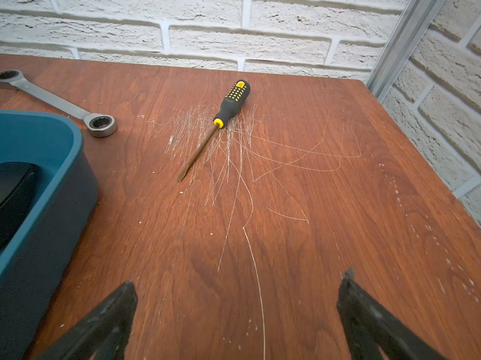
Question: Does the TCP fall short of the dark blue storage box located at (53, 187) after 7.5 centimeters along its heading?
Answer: no

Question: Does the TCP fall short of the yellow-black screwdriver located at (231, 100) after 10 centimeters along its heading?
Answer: yes

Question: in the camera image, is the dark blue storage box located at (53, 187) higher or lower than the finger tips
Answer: higher

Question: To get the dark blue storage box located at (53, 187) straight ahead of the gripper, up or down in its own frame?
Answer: up

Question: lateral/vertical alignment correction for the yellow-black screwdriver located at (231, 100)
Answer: left by 1.7 centimeters, up by 5.4 centimeters

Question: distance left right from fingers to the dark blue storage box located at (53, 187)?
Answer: left by 10.9 centimeters

